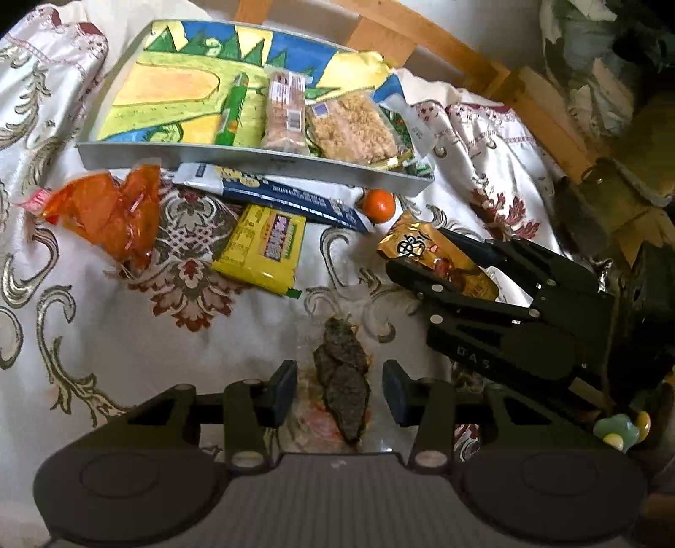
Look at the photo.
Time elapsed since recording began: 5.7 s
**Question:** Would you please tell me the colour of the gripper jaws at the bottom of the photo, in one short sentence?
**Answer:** The gripper jaws are black.

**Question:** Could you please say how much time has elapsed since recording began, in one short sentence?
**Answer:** 5.7 s have elapsed since recording began.

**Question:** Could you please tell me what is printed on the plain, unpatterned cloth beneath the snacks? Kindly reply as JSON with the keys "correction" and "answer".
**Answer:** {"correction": "The cloth is not plain; it is patterned.", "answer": "It has decorative scrolls and floral motifs."}

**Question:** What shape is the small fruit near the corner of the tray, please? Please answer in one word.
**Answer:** Round

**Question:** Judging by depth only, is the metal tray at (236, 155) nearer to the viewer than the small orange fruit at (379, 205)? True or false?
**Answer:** True

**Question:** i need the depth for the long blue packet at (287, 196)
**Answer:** 9.6 inches

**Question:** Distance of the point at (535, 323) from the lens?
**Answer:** 6.0 inches

